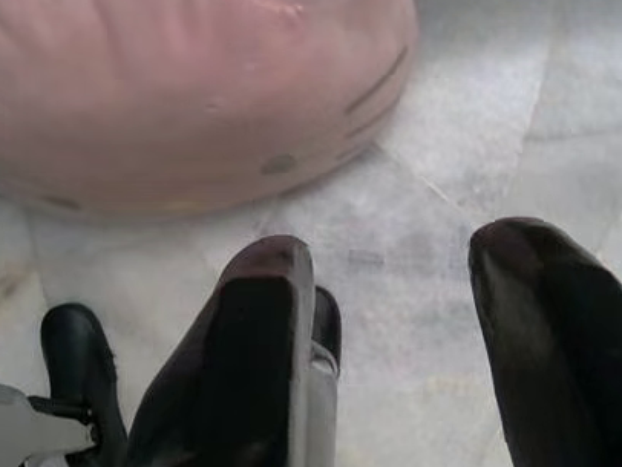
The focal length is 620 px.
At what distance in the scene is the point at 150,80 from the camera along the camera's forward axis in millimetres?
366

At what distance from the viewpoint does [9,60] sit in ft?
1.16

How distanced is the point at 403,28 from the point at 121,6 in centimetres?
21.9

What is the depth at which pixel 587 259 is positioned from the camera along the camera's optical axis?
81 mm

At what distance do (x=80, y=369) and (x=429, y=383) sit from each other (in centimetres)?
33.3

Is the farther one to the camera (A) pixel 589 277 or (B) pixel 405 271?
(B) pixel 405 271

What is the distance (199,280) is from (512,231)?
21.47 inches

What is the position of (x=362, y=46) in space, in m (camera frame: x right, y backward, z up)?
(0.034, -0.422, 0.126)

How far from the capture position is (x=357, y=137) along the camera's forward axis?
1.802 feet

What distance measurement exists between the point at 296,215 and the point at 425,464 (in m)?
0.27

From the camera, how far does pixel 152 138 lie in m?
0.41

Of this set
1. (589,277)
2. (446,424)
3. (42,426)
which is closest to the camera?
(589,277)

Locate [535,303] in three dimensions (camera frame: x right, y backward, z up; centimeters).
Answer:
(2.7, -7.5, -0.8)

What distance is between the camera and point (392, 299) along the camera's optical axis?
1.978ft

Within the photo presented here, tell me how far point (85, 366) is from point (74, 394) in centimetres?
2.7

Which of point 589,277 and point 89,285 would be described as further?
point 89,285

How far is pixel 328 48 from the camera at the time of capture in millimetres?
393

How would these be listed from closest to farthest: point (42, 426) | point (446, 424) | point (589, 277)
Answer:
point (589, 277) < point (42, 426) < point (446, 424)

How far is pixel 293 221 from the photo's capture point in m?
0.61

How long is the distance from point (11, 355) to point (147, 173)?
1.014 ft

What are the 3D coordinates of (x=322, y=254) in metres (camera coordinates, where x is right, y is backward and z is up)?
(0.010, -0.607, -0.021)

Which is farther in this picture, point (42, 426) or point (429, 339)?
point (429, 339)

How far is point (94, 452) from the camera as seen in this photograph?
22.85 inches
